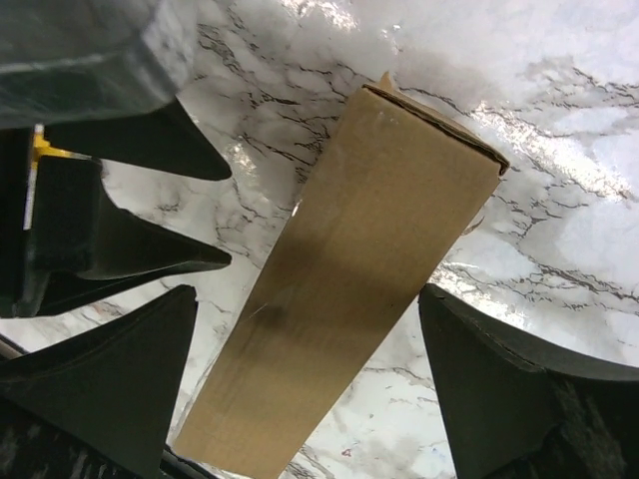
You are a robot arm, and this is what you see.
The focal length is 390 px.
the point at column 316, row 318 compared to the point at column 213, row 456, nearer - the point at column 316, row 318
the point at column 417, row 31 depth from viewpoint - 18.8 cm
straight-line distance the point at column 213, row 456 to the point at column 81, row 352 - 12.1 cm
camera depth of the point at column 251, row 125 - 22.3 cm
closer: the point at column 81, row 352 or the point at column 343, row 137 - the point at column 81, row 352
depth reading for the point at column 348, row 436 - 28.7 cm
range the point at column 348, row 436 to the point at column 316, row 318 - 18.5 cm
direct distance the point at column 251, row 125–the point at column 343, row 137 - 12.2 cm
